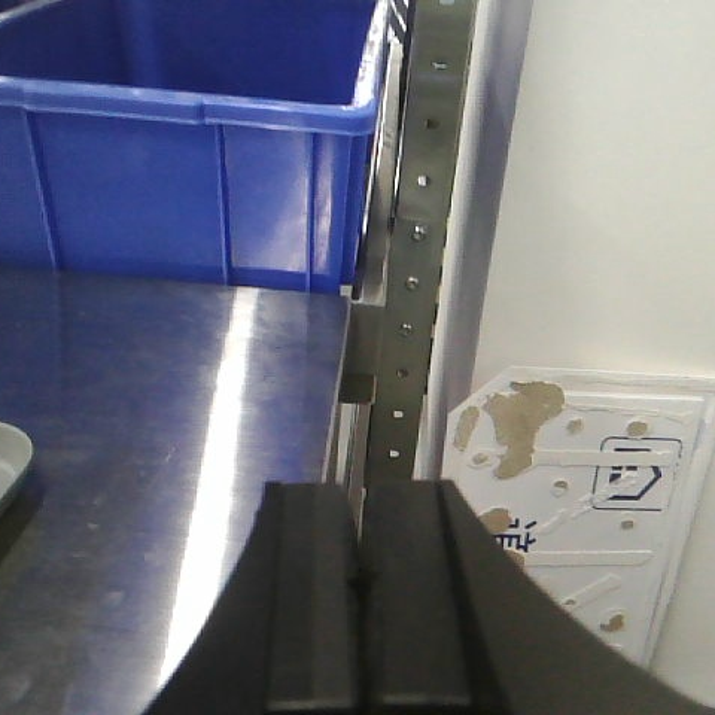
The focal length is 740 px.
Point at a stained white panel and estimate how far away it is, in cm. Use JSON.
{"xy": [583, 477], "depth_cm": 87.6}
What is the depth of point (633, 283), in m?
0.807
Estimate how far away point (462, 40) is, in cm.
62.8
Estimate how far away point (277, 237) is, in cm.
58.2
